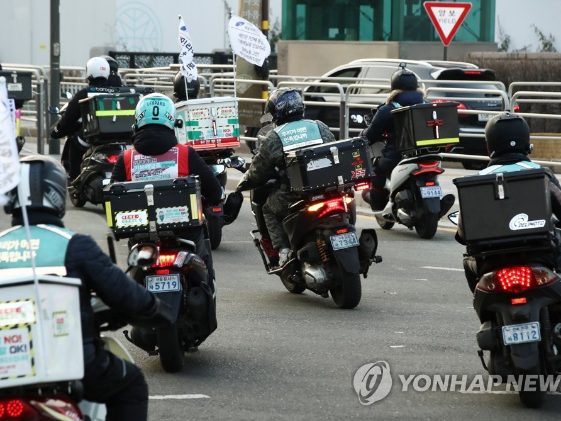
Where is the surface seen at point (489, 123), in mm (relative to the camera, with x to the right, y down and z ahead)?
(1135, -471, 12195)

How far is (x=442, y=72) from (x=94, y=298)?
92.4 feet

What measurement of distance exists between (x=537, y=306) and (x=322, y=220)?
19.1 ft

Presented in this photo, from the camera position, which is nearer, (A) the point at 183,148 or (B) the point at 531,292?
(B) the point at 531,292

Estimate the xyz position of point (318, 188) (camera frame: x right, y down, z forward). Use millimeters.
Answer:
(282, -163, 16627)

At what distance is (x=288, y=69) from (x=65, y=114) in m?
34.9

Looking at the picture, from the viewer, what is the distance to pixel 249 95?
36904mm

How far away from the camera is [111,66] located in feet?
95.7

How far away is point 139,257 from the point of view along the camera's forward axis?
9.02 meters

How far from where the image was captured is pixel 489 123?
12.2 m

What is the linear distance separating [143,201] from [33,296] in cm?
544

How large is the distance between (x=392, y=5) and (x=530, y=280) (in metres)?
50.2

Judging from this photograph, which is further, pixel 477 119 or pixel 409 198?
pixel 477 119

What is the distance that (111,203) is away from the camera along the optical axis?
13025 millimetres

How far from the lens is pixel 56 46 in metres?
36.6

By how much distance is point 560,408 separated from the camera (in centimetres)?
1165

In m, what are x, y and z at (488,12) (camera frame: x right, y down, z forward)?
(5.76, -5.49, 62.19)

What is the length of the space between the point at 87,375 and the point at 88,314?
22 centimetres

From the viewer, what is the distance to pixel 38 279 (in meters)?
7.48

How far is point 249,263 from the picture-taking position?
70.6 feet

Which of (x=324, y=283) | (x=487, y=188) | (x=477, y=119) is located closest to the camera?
(x=487, y=188)

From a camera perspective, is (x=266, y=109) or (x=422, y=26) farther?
(x=422, y=26)

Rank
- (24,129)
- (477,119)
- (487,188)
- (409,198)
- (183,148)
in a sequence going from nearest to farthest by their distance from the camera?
(487,188) → (183,148) → (409,198) → (477,119) → (24,129)
